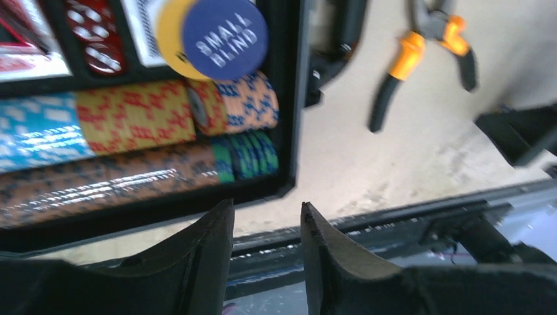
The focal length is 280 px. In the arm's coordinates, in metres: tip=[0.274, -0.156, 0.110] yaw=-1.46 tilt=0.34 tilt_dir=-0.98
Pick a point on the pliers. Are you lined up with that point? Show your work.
Pliers: at (439, 26)
Going straight down, the gripper lands at: (240, 132)
Offset right in the picture ≈ 0.166 m
Offset up in the picture ≈ 0.056 m
Picture right, in the arm's axes = (cos(yaw), sin(yaw)) = (cos(-1.46), sin(-1.46)) = (0.111, -0.994)
Picture up, in the arm's axes = (-sin(yaw), cos(yaw)) = (0.994, 0.111)
Move = offset right × picture right + offset up × picture up = 0.166 × (0.111, -0.994) + 0.056 × (0.994, 0.111) = (0.074, -0.159) m
Target = tip + move = (0.274, -0.156) + (0.074, -0.159) = (0.348, -0.315) m
Length of the move = √(0.074² + (-0.159)²) = 0.175 m
Lined up (within 0.02 m)? 0.175 ≥ 0.02, so no
